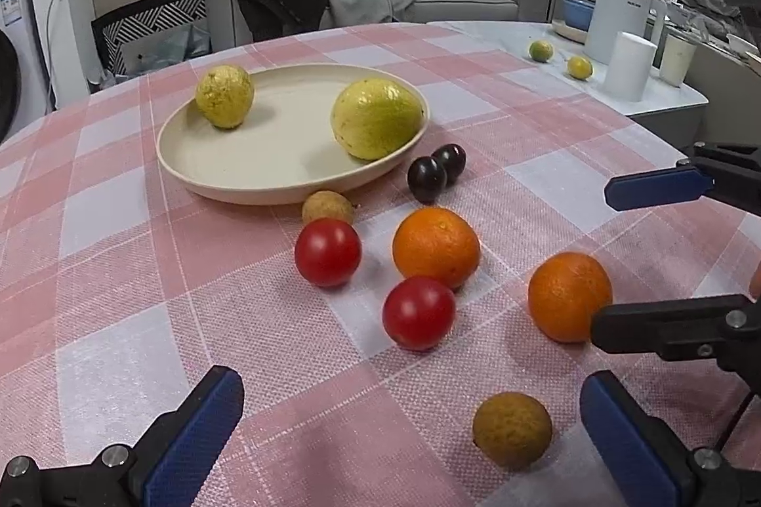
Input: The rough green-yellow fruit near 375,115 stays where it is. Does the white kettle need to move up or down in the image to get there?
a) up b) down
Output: b) down
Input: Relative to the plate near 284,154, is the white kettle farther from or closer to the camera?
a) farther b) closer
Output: a) farther
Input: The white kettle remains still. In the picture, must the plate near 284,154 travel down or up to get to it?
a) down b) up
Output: b) up
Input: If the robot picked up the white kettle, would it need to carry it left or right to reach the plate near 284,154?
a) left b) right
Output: a) left
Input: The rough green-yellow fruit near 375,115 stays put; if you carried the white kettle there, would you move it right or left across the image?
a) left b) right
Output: a) left
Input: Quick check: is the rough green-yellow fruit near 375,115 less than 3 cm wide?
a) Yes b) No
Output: b) No
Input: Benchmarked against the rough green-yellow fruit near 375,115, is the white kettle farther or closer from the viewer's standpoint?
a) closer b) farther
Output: b) farther
